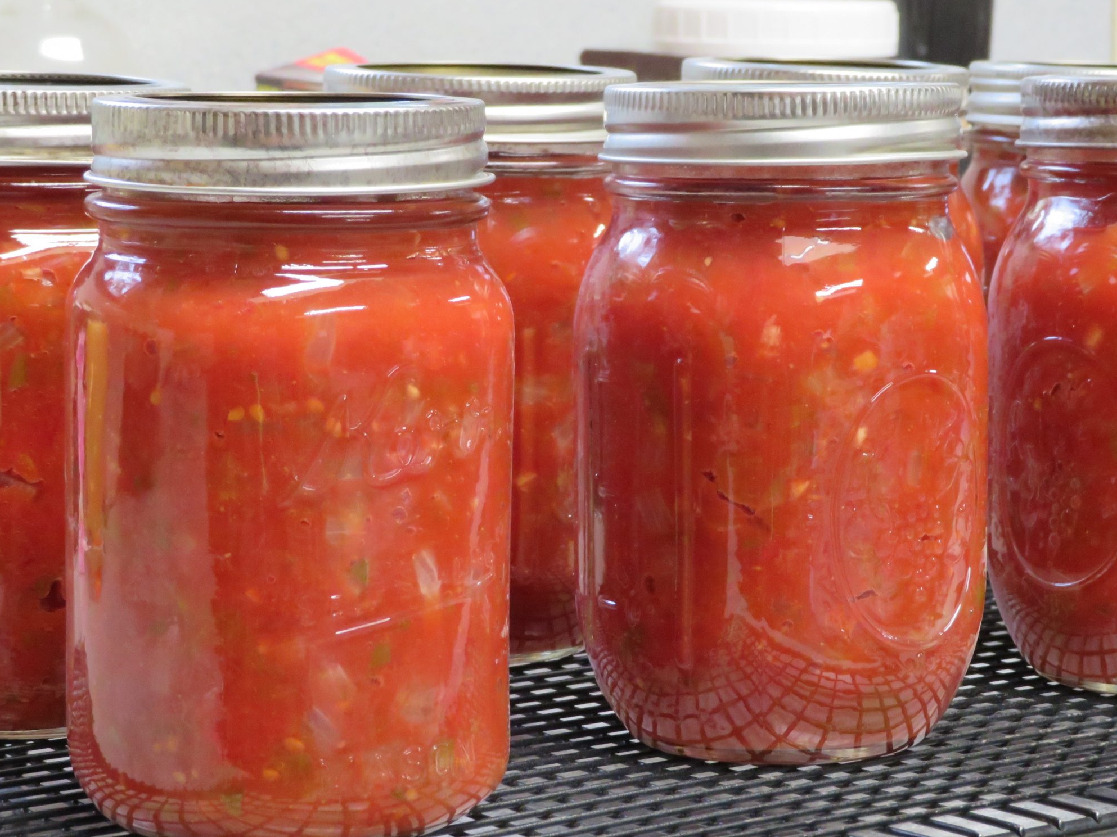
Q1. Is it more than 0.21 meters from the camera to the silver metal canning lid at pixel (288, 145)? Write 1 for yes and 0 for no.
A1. 1

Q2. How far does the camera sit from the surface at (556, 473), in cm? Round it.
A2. Approx. 65 centimeters.

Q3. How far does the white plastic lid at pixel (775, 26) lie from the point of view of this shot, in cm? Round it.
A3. Approx. 94 centimeters.

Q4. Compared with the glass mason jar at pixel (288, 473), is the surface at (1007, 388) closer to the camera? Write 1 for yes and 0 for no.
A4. 0

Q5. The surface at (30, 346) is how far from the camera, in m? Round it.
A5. Approx. 0.58 meters.

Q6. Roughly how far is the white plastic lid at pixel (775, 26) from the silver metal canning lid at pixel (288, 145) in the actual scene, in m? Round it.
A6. Approx. 0.45 meters.

